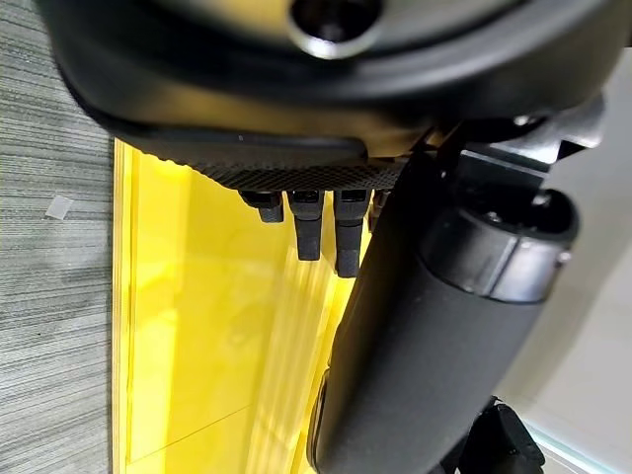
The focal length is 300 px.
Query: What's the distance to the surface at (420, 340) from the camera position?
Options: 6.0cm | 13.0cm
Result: 6.0cm
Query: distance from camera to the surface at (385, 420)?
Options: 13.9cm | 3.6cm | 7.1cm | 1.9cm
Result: 7.1cm
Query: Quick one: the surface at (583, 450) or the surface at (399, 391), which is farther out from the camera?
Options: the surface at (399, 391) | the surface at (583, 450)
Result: the surface at (583, 450)
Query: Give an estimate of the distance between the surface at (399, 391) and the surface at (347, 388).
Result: 1.5cm.
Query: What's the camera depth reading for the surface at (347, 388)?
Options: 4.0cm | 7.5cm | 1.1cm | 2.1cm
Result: 7.5cm
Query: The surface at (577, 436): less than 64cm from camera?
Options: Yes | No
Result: No
